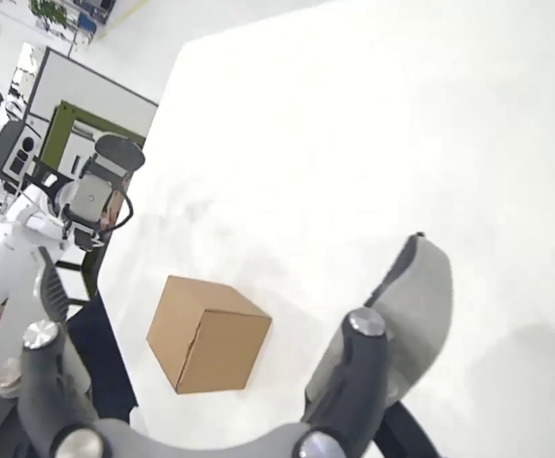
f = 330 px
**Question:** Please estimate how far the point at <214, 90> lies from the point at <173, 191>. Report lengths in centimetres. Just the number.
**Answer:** 18.5

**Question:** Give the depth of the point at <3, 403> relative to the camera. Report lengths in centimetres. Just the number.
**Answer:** 6.3

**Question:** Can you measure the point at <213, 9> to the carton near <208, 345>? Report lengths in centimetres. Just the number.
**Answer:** 280.2

